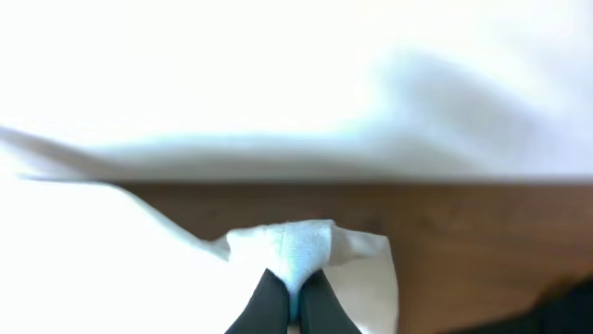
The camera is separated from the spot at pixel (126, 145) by 48.7 cm.
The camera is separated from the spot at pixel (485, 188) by 46.2 cm.
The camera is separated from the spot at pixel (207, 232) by 51.0 cm.
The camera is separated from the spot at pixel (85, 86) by 38.7 cm.
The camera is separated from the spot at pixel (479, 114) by 35.6 cm.
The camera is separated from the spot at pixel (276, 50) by 31.6 cm.
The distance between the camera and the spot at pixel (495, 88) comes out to 32.4 cm.
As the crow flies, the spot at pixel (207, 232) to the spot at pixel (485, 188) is 45.3 cm.
